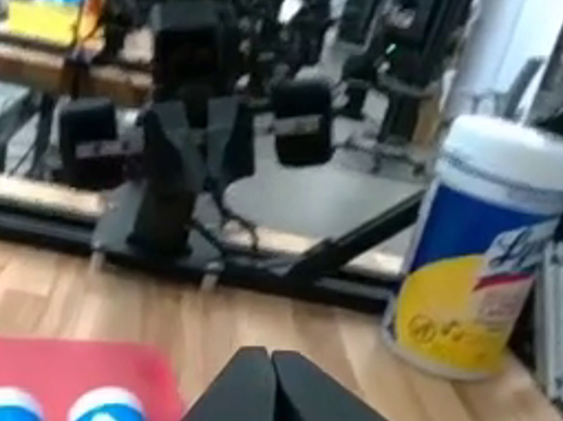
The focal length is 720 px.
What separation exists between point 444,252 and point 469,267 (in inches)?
0.93

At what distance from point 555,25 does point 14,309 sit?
16.338 ft

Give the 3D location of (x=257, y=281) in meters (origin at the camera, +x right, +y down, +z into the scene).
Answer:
(-0.026, 0.071, 0.713)

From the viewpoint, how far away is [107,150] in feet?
1.639

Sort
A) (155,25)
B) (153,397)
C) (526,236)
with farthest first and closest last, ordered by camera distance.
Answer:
(526,236)
(155,25)
(153,397)

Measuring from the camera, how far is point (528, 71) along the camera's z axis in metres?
5.033

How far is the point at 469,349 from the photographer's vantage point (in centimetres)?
62.9

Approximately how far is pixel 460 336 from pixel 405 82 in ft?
14.633

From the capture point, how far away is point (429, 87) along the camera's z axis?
493.7 centimetres

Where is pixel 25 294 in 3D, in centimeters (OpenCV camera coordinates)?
(-21.9, 7.1, 58.9)

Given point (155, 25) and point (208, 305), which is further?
point (208, 305)

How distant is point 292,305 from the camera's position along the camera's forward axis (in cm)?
70.4

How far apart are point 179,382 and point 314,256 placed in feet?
0.786

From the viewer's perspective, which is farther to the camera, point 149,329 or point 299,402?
point 149,329

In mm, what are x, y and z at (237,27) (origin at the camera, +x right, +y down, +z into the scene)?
(-33, -128, 514)

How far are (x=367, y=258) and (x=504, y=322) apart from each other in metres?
0.219

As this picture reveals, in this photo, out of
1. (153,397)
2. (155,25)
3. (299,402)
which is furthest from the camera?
(155,25)

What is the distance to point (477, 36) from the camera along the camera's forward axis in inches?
198.54

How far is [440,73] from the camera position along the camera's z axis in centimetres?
492.7

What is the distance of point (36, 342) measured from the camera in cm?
39.4

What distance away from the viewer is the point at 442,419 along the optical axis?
57.0 centimetres

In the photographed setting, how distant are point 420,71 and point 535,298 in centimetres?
440.2
